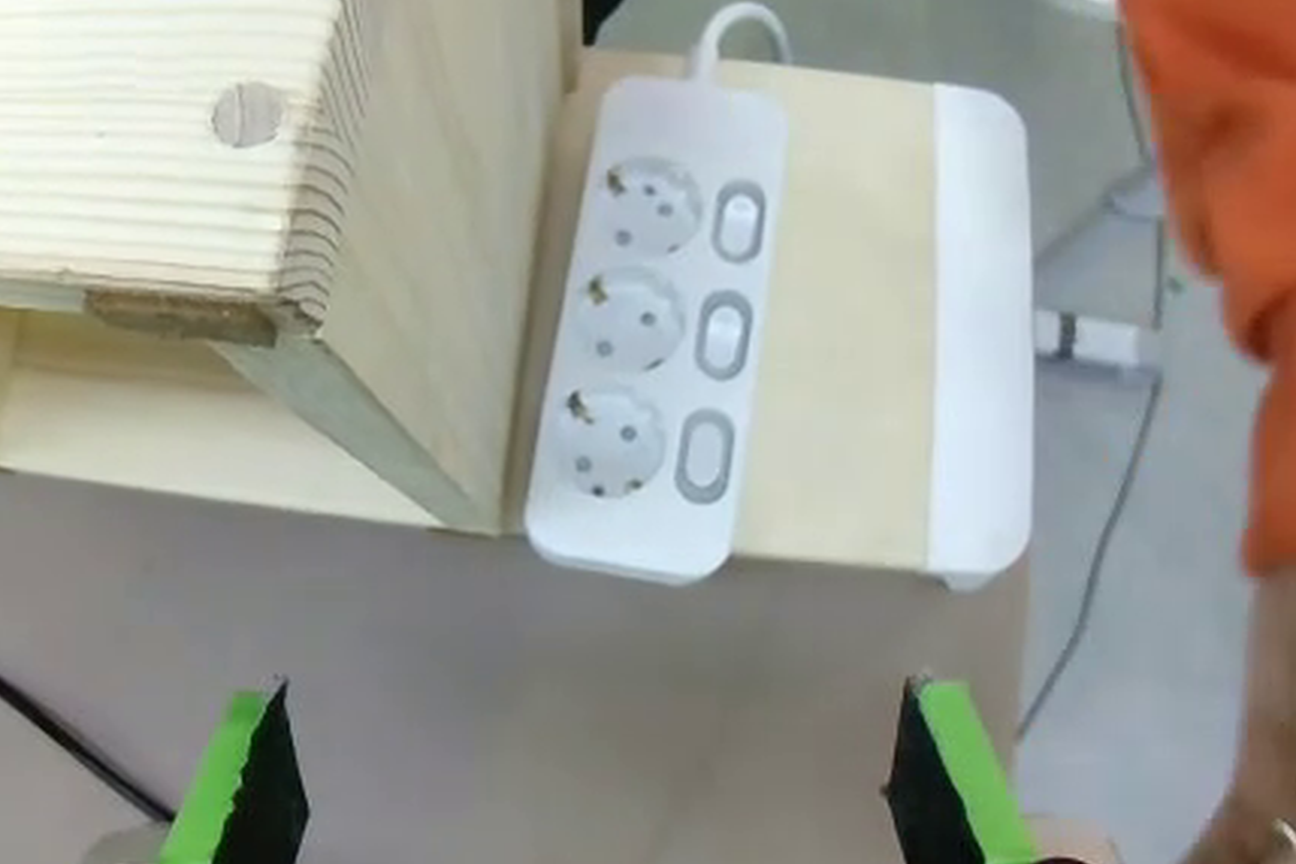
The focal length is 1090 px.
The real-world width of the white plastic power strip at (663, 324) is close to 6.9 cm.
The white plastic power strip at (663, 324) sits 36.8 cm from the camera.
